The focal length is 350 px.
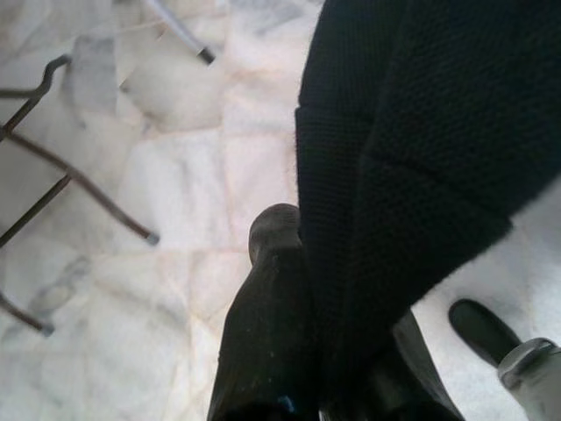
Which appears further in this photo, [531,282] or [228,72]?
[228,72]

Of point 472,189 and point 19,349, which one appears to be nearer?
point 472,189

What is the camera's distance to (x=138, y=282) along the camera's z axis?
82.6 cm

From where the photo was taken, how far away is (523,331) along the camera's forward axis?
0.572 meters

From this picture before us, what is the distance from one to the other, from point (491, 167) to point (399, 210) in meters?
0.018

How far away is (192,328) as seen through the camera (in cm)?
77.2

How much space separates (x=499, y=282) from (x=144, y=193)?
761mm

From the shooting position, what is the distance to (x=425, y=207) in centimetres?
6.7

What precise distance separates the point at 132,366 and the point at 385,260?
2.946ft

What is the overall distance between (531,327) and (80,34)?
1.249 meters

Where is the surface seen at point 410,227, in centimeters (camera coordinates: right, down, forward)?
(2.5, 0.3, 6.9)

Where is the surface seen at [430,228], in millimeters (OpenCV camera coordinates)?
(28, 3, 68)

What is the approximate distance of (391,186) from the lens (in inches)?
2.76

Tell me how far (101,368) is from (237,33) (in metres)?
0.859

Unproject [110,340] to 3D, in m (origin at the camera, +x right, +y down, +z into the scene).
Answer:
(-0.415, 0.307, 0.836)

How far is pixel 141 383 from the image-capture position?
80.1cm

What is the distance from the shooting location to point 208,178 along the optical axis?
31.28 inches

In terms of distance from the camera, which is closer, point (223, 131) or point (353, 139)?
point (353, 139)

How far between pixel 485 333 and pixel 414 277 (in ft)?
1.976

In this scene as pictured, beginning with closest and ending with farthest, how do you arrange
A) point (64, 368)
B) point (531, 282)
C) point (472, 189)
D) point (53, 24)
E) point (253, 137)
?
point (472, 189) → point (531, 282) → point (253, 137) → point (64, 368) → point (53, 24)

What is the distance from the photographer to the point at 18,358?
3.019ft

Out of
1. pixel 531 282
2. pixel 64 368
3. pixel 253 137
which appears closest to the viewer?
pixel 531 282

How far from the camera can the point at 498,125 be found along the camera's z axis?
0.200 ft
